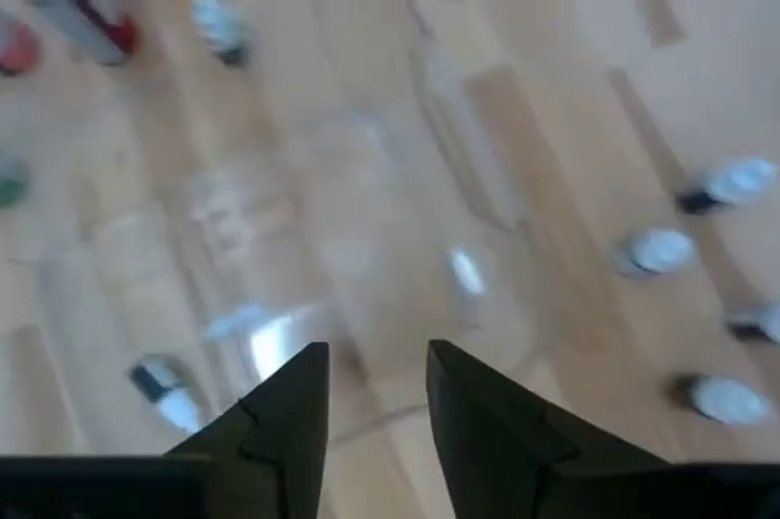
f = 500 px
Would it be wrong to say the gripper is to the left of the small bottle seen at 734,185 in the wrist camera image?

no

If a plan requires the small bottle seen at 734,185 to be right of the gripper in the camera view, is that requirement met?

yes

